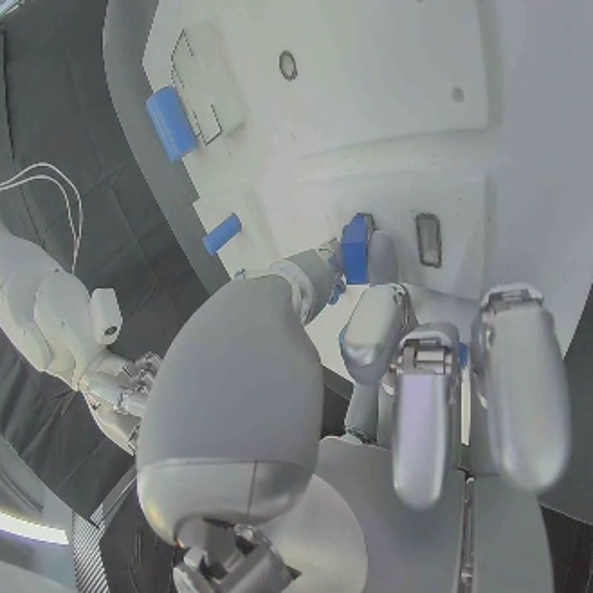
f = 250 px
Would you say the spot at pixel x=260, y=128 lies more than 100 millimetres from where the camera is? yes
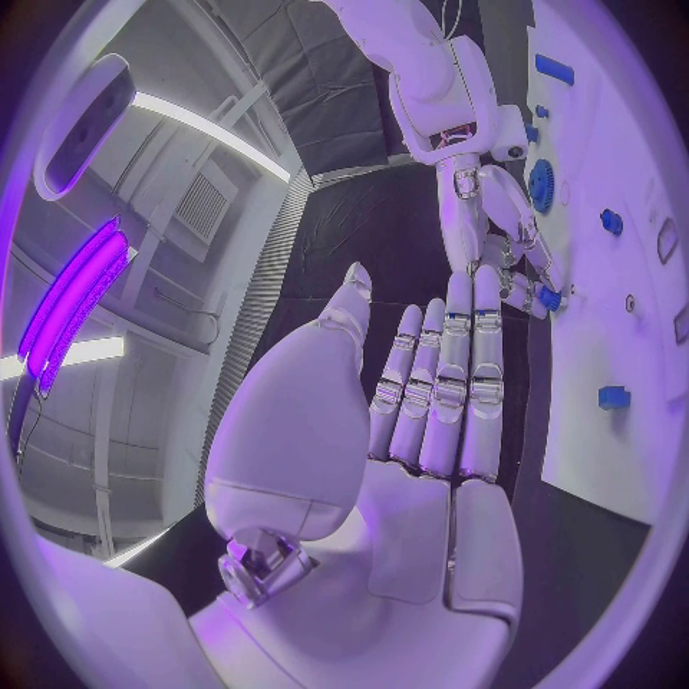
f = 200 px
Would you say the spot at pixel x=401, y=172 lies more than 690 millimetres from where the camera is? yes
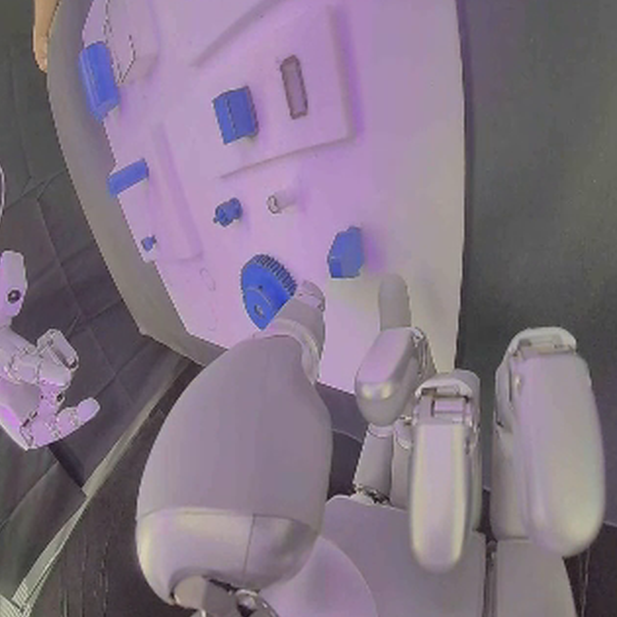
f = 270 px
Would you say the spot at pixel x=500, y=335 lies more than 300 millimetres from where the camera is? no
